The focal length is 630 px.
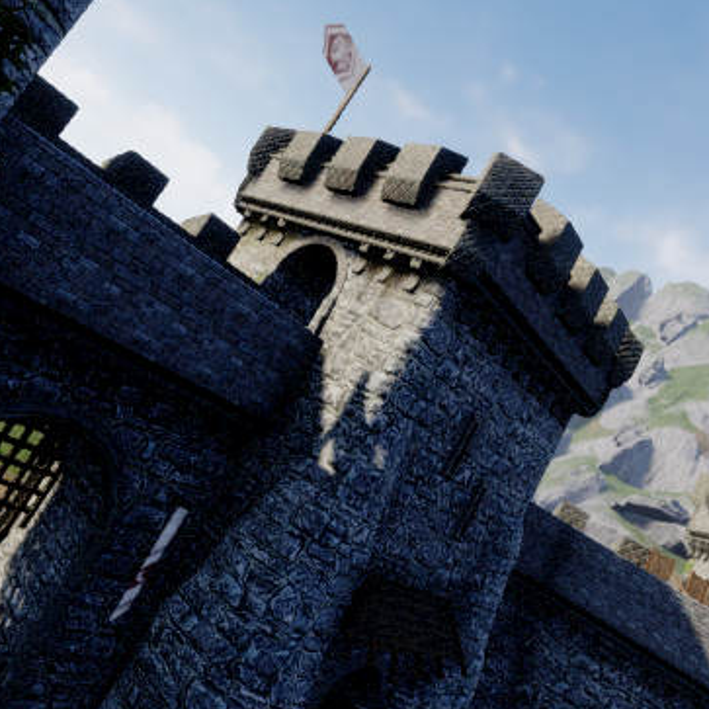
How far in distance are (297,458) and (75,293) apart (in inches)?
264

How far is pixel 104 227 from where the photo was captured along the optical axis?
1209cm

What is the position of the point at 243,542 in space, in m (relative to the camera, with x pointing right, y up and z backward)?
(-2.60, -4.27, -15.29)

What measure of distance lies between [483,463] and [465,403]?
2.64m

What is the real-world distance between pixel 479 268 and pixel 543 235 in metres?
2.76

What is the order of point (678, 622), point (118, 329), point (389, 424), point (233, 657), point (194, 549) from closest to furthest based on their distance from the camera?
point (118, 329), point (233, 657), point (389, 424), point (194, 549), point (678, 622)

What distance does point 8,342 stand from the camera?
1215cm

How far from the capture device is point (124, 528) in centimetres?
1543

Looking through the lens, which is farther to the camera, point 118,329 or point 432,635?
point 432,635

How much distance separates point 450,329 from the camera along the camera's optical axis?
52.7 ft

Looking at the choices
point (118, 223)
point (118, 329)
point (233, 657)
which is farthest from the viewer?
point (233, 657)

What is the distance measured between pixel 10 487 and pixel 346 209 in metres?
11.5

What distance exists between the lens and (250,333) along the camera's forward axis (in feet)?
50.4

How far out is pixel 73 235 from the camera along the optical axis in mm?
11744

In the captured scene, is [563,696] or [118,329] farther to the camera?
[563,696]

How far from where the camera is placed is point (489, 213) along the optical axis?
15.0 m

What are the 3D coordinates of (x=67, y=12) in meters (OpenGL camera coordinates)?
(-3.93, 4.69, -8.01)

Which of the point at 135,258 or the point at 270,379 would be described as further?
the point at 270,379

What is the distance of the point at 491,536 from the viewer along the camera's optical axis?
21.1 meters

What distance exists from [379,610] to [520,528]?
7259mm

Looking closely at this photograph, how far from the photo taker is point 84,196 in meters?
11.6

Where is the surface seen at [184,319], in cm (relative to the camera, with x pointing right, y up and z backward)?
(-381, 86, -1400)

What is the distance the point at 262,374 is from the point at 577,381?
10700 mm
